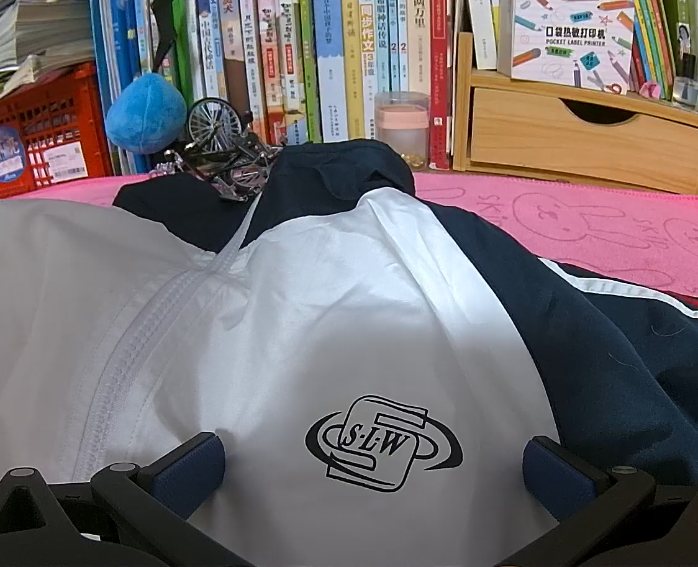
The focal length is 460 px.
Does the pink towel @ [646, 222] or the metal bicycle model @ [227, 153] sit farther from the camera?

The metal bicycle model, by depth.

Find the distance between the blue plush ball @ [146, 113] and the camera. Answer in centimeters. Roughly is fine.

About 37 cm.

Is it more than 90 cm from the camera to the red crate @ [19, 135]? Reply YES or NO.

NO.

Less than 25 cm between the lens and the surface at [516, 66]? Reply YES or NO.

NO.

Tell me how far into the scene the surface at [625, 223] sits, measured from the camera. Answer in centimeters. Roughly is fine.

30 cm.

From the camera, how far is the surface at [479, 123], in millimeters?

About 375 mm from the camera.

